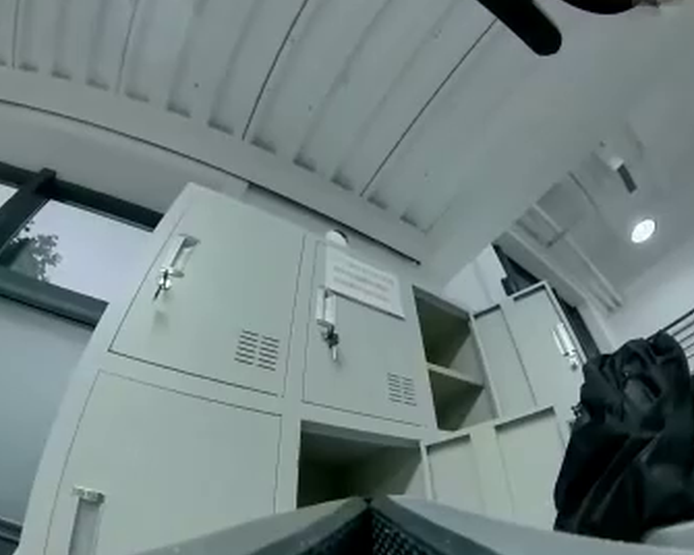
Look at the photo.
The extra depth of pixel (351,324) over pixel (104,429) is 1 foot.
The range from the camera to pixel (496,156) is 6 feet.
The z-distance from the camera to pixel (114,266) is 4 feet.
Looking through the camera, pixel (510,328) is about 3 feet away.
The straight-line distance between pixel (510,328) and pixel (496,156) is 4 feet.
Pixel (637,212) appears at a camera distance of 14 feet.
